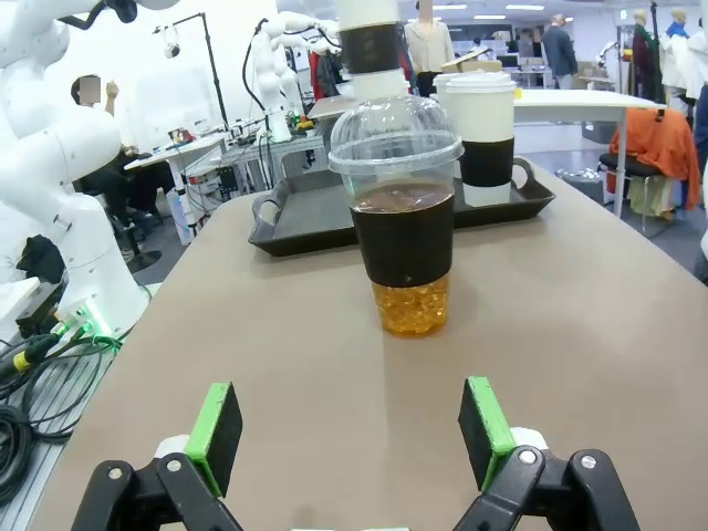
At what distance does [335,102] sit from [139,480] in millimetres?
2659

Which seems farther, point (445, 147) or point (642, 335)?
point (642, 335)

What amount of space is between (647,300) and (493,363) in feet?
0.551

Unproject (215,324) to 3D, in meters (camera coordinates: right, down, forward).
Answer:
(-0.136, 0.047, 0.374)

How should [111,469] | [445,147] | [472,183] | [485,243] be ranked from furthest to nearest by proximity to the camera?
[472,183] → [485,243] → [445,147] → [111,469]

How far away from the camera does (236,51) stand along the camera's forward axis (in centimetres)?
236.5

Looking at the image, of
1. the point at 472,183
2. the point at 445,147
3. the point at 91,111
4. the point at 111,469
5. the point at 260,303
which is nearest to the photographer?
the point at 111,469

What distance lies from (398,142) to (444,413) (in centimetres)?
17.2

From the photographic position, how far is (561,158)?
142.67 inches

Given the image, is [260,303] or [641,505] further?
[260,303]

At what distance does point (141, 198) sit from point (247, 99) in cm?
119.4

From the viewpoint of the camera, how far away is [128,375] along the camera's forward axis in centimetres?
32.0

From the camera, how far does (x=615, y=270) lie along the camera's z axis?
34.0cm

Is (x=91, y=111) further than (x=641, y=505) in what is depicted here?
Yes

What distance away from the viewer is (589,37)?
4.949m

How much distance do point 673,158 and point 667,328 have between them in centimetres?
251.6

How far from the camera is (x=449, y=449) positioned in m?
0.216

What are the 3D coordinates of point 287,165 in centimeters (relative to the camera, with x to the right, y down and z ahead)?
(-41.3, -67.8, 236.0)

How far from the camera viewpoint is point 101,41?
279.2 cm

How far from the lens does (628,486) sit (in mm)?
161

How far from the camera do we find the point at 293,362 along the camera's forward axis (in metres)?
0.309

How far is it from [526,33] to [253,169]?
543.8 cm

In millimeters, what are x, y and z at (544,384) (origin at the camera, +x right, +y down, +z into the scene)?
(128, 73, 243)
